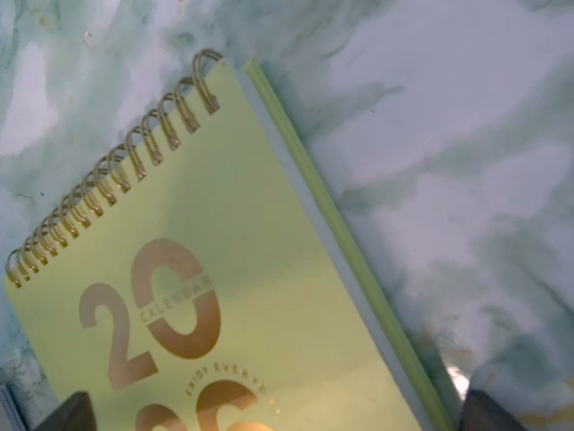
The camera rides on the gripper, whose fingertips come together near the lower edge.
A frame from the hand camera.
Hey, is the hand aimed at the yellow-green calendar to within about 40 millimetres?
[1] Yes
[2] No
Answer: [1] Yes
In gripper-forward terms, how far away is the yellow-green calendar from the tips?
[1] 33 millimetres
[2] 54 millimetres
Answer: [1] 33 millimetres
